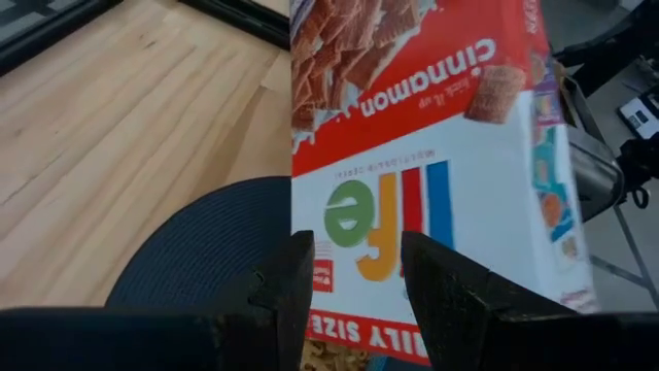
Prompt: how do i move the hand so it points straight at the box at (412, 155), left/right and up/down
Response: right: 4.1 centimeters / up: 0.3 centimeters

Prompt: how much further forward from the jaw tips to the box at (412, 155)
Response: roughly 11.1 centimeters

